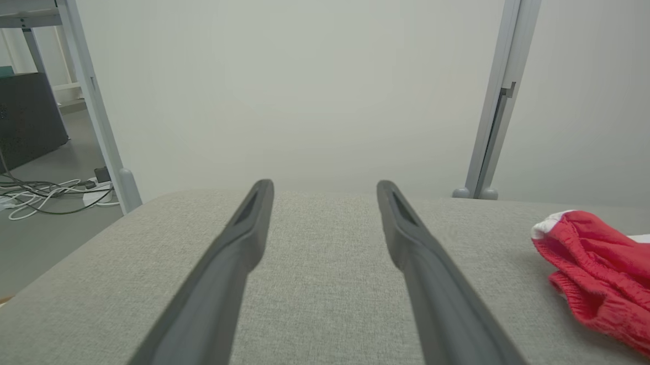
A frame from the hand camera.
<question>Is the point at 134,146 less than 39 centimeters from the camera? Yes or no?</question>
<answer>No.</answer>
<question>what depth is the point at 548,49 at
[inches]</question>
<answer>Roughly 20.6 inches.</answer>
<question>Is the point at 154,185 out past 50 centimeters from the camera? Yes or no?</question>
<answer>Yes.</answer>
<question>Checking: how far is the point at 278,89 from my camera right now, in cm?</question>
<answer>Roughly 65.0 centimeters.</answer>
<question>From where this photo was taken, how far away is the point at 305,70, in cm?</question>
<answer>Roughly 61.9 centimeters.</answer>
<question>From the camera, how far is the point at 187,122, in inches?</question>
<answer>Roughly 28.7 inches.</answer>
